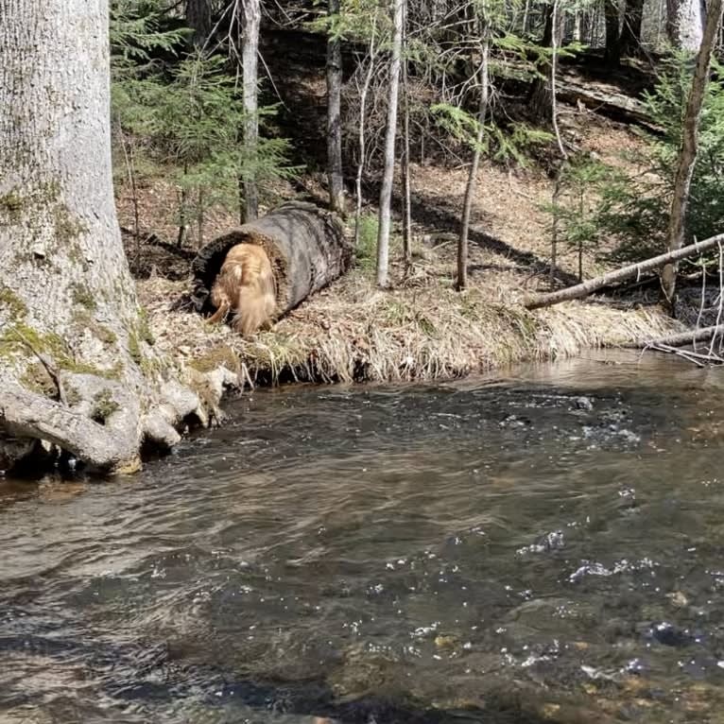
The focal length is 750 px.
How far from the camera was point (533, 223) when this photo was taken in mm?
16453

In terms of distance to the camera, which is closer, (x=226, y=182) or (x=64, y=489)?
(x=64, y=489)

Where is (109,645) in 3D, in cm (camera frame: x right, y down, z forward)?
(-103, 116, 306)

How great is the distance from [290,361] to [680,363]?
483 centimetres

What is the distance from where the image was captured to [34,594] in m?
3.45

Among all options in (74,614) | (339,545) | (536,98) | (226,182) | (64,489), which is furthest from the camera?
(536,98)

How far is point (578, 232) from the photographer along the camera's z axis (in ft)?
40.0

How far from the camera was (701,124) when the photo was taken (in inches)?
460

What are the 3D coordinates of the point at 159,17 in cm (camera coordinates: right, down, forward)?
(-411, -699, 1515)

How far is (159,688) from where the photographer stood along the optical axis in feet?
9.09

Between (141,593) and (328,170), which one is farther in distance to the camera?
(328,170)

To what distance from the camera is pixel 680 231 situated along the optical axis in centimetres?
1073

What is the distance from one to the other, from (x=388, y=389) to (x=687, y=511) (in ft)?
13.5

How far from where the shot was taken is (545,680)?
9.16 feet

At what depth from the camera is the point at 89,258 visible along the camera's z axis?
595cm

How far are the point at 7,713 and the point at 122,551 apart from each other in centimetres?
137

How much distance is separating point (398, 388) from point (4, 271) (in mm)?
4054

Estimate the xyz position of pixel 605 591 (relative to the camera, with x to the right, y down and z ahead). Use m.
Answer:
(1.11, 1.05, 3.42)

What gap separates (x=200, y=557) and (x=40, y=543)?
92 centimetres

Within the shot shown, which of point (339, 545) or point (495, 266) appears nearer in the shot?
point (339, 545)

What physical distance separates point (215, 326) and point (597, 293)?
6970 millimetres

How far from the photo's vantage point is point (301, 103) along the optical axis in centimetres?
1925

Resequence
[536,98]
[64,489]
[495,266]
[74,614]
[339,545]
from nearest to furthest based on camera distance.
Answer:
[74,614] → [339,545] → [64,489] → [495,266] → [536,98]
